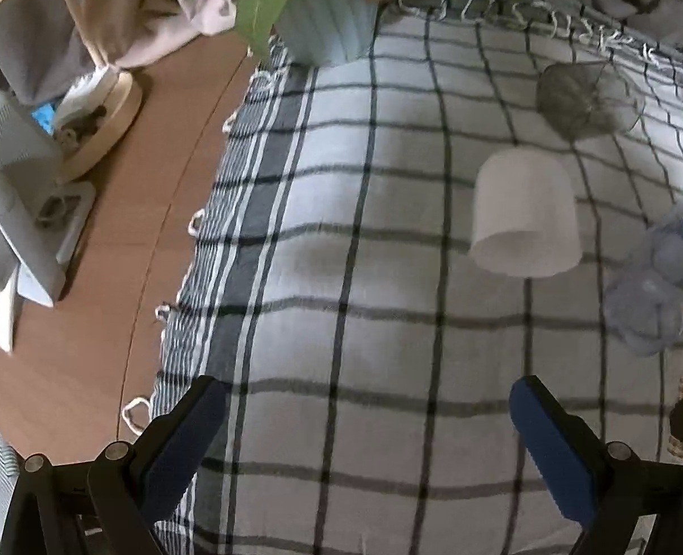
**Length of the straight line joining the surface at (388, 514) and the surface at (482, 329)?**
~129 millimeters

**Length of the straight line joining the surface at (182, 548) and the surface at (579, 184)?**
~417 millimeters

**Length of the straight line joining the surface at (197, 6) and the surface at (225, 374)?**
~505 millimeters

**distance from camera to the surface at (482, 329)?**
~201 millimeters

